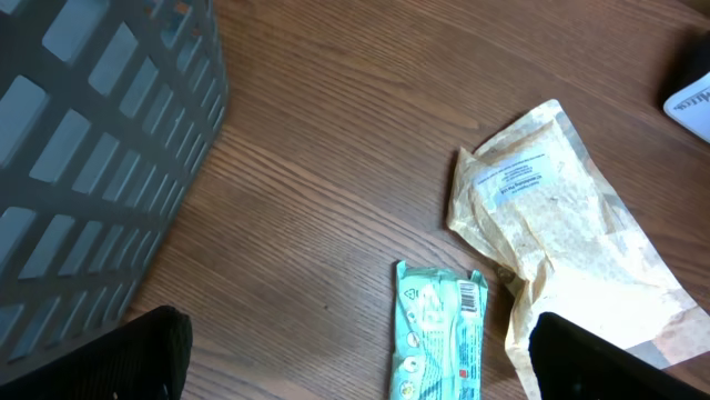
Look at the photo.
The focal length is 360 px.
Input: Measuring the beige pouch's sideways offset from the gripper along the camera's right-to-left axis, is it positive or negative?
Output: Negative.
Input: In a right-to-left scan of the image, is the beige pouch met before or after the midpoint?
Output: Before.
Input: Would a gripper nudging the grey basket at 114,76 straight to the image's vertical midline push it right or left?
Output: Right.
